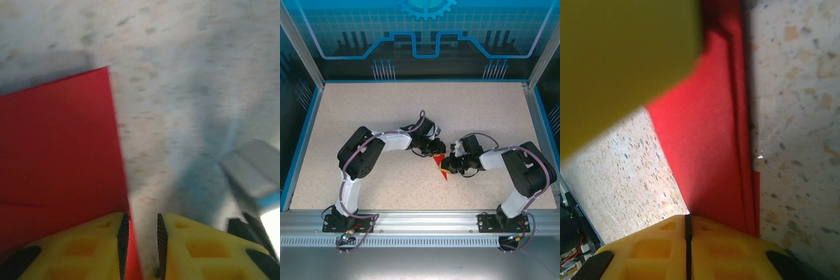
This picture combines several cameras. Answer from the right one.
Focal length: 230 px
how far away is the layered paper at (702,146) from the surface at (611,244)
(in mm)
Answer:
The distance is about 40 mm.
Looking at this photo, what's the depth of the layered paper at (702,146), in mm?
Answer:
73 mm or so.
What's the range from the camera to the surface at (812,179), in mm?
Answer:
The surface at (812,179) sits about 52 mm away.
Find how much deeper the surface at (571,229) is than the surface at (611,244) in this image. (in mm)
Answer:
Estimated 343 mm.
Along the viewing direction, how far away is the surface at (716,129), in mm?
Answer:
The camera is 66 mm from the surface at (716,129).
